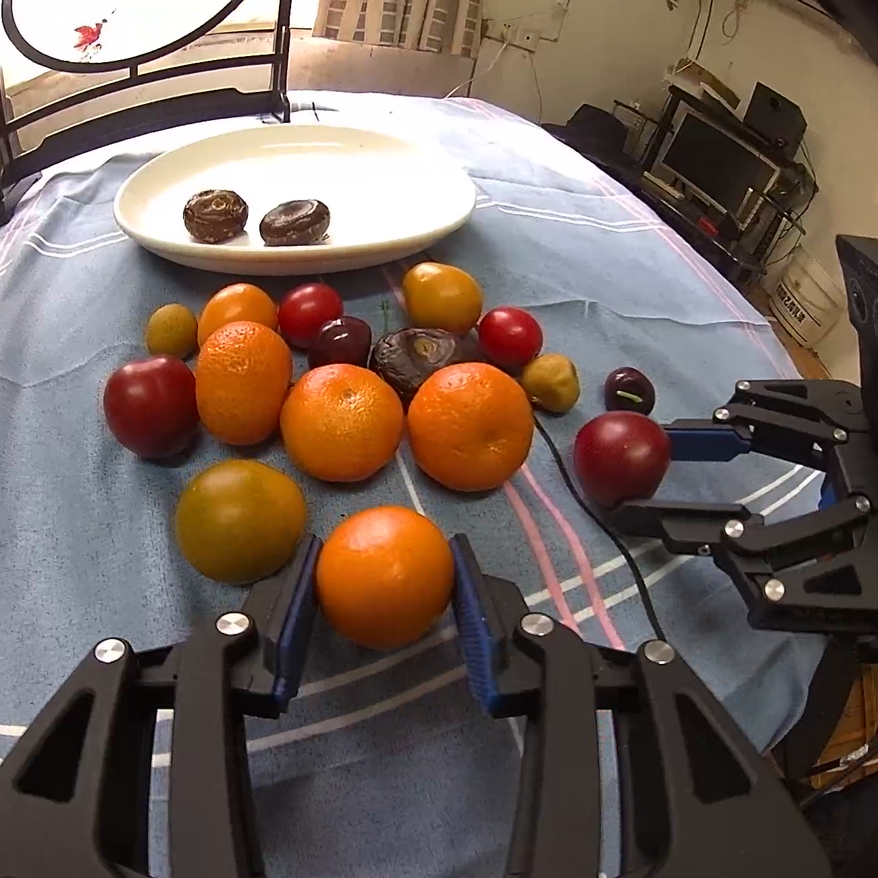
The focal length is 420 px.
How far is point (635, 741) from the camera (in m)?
0.050
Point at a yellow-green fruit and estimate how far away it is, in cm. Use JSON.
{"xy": [240, 513], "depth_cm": 10.8}
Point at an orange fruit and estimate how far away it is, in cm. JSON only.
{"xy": [383, 577], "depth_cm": 9.4}
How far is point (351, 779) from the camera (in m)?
0.093
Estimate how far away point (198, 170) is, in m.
0.266
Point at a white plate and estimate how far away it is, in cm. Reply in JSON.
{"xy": [394, 196], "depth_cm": 27.9}
